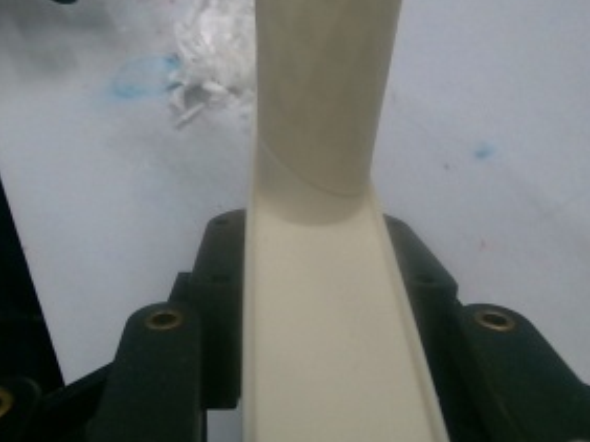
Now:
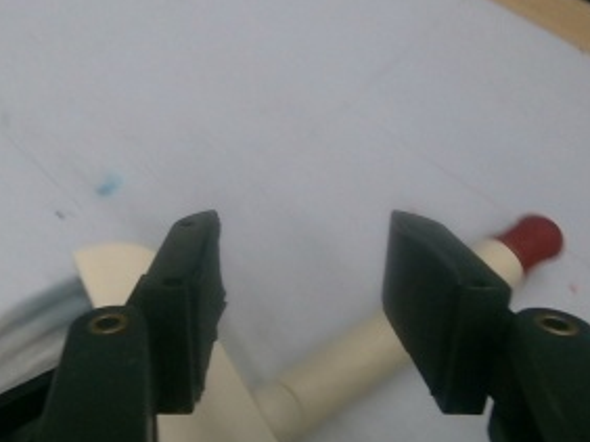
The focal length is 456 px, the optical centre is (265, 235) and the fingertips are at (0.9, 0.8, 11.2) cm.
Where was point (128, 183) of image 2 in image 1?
[502, 152]
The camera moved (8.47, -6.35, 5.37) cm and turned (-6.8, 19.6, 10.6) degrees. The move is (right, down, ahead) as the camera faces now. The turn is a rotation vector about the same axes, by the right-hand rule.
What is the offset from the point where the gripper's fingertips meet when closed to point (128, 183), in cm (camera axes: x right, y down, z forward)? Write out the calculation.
In image 1: (502, 152)
Lens distortion: small
Corrected for the turn = (502, 152) rotated by (6.8, -19.6, -10.6) degrees = (311, 80)
Disparity in x = 311 − 128 = 183 px
Pixels from centre = 311 − 265 = 46 px
Depth = (focal length × move right − pixels from centre × move ahead) ÷ disparity = (456 × 8.47 − 46 × 5.37) ÷ 183 = (3862.32 − 247.02) ÷ 183 = 3615.3 ÷ 183 = 19.8 cm
Right of the camera = (x − centre x) × depth ÷ focal length = (128 − 265) × 19.8 ÷ 456 = -5.9 cm
Down from the camera = (y − centre y) × depth ÷ focal length = (183 − 235) × 19.8 ÷ 456 = -2.3 cm
From the fingertips = (right, down, depth) − fingertips = (-5.9, -2.3, 19.8) − (0.9, 0.8, 11.2) = (-6.8, -3.1, 8.6) cm
Between the fingers? no
